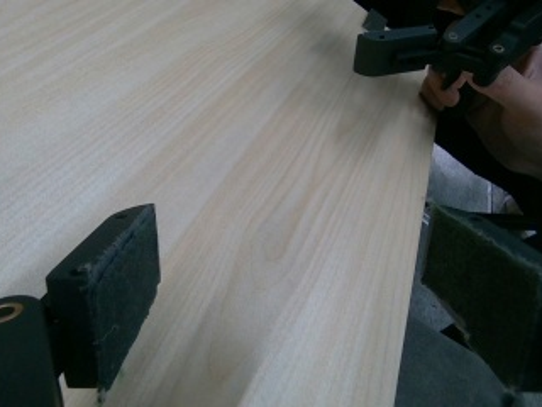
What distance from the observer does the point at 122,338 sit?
75mm

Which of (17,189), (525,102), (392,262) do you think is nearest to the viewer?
(17,189)

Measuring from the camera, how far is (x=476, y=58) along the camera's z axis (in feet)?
0.63

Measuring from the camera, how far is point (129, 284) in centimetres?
7.9

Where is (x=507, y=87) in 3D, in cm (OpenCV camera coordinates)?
(14.2, -7.0, 22.4)

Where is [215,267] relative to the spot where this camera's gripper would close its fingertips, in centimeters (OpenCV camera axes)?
(-2.7, 1.7, 2.7)

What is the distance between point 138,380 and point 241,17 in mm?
226

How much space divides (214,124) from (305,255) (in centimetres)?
7.7

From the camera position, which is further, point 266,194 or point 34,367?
point 266,194

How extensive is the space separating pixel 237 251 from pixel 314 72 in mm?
158

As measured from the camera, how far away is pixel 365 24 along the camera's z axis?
1.115 feet

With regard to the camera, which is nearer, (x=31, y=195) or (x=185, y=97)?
(x=31, y=195)

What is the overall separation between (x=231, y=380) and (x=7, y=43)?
0.527ft

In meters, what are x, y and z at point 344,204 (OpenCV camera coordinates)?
(0.039, 0.000, 0.196)

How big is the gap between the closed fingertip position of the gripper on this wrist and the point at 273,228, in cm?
5.1

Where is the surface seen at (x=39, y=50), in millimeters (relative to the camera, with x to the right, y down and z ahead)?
(-100, -66, 155)

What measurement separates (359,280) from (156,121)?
119 millimetres

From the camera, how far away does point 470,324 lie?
0.08 m

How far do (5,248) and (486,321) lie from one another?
0.430ft

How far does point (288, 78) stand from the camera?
234 millimetres

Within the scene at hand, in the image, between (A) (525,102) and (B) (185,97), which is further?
(A) (525,102)

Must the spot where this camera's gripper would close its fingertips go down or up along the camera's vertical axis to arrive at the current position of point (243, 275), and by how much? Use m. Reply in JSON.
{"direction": "down", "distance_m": 0.021}

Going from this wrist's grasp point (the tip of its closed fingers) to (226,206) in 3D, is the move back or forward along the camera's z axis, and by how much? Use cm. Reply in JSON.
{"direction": "forward", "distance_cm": 4.4}

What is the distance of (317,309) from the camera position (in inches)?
6.01

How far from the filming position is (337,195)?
197 mm

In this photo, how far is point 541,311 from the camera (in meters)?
0.07

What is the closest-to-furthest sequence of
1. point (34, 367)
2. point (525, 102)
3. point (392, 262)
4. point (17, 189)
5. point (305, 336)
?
point (34, 367)
point (17, 189)
point (305, 336)
point (392, 262)
point (525, 102)
